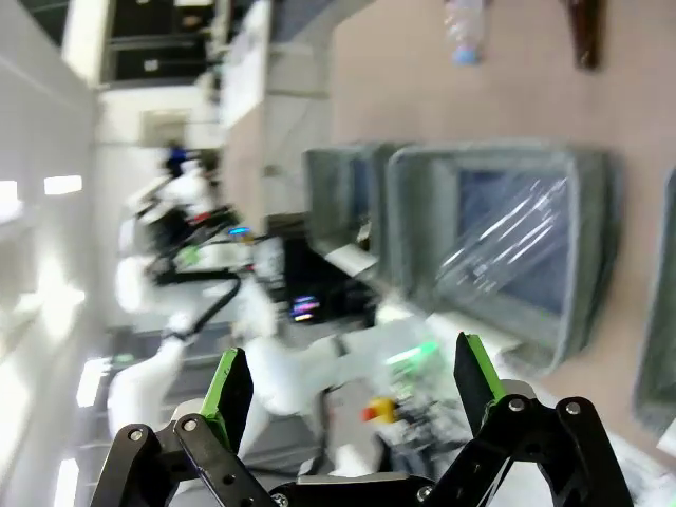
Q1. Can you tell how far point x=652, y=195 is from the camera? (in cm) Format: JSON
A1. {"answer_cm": 24}

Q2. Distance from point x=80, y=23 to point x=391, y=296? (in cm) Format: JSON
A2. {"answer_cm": 471}

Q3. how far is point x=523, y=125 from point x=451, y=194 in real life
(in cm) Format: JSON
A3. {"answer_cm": 13}

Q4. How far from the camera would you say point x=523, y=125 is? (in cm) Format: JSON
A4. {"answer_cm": 37}

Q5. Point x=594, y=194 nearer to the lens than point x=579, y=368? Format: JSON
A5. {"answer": true}

